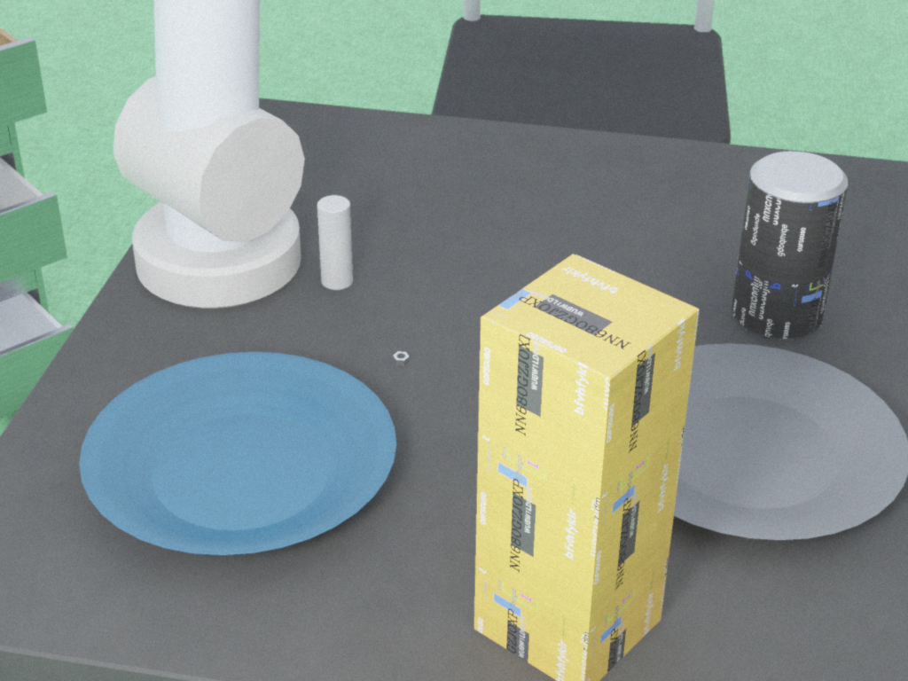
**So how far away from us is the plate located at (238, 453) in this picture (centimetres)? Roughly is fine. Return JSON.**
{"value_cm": 98}

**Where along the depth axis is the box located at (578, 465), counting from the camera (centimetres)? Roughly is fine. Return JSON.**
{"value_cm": 74}

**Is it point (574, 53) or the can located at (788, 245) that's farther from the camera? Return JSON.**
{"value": "point (574, 53)"}

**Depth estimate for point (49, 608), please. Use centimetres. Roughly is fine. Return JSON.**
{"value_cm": 88}

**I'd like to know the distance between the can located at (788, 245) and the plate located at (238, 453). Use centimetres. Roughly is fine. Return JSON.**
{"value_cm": 40}

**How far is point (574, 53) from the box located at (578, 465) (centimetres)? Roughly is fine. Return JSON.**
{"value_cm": 176}

